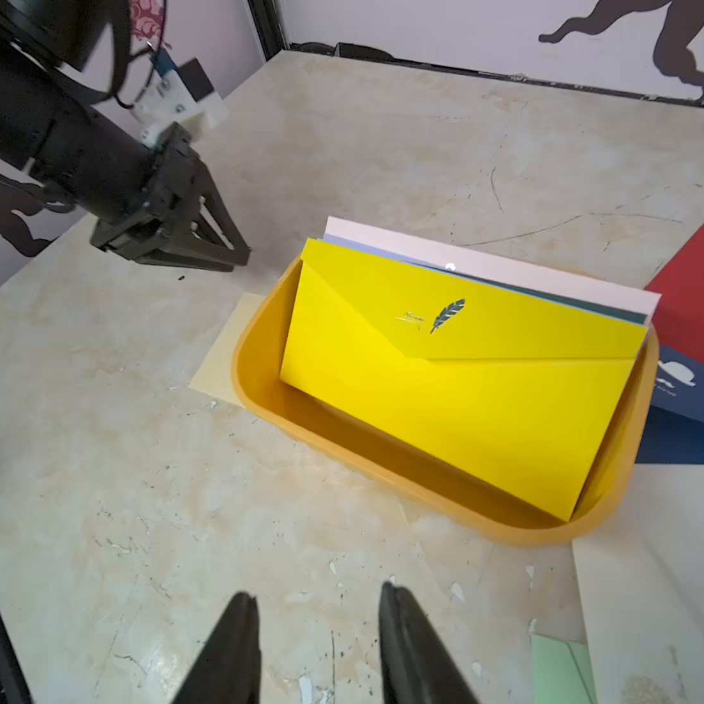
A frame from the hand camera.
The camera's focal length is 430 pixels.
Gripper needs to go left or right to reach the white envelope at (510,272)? Looks like right.
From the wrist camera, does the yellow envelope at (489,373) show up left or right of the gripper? I'm going with right.
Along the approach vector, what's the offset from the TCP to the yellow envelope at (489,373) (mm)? It's 170 mm.
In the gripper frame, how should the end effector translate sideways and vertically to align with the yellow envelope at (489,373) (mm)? It's 101 mm to the right and 31 mm down in the gripper's frame.
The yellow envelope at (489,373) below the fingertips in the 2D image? No.
